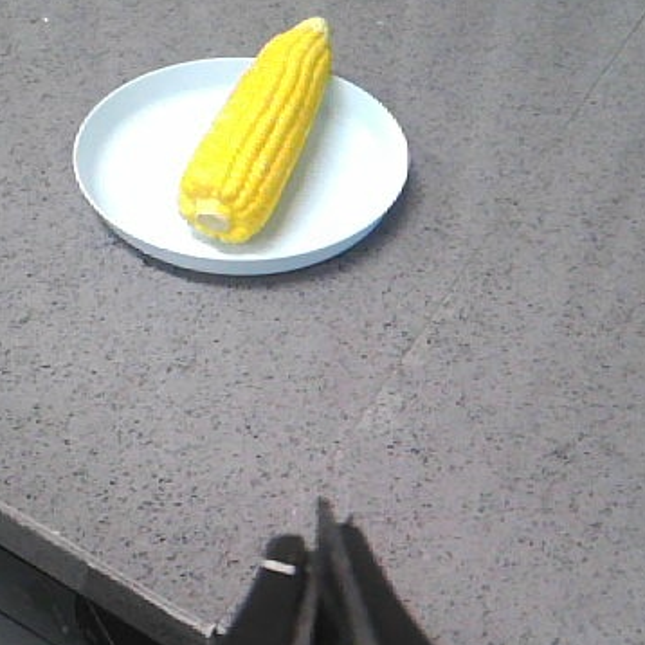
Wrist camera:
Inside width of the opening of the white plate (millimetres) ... 174 mm
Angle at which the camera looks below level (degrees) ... 47°
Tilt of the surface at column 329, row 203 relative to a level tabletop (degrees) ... 4°
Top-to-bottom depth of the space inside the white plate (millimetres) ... 18 mm
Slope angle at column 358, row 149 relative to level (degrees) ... 24°
